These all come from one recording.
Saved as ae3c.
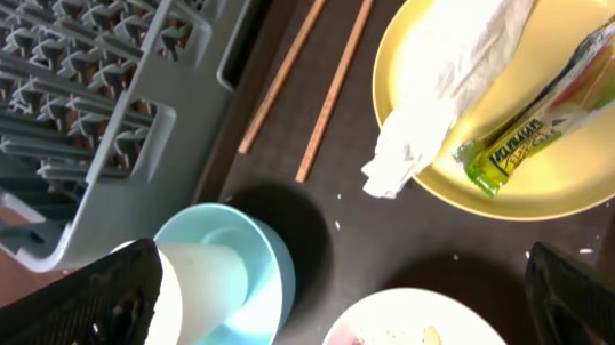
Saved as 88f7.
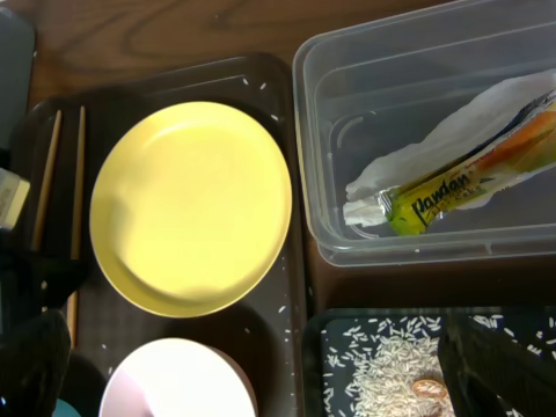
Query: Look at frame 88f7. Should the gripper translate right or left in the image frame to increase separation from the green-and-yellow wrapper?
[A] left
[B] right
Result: A
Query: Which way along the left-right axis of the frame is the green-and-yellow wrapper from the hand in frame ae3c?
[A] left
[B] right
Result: B
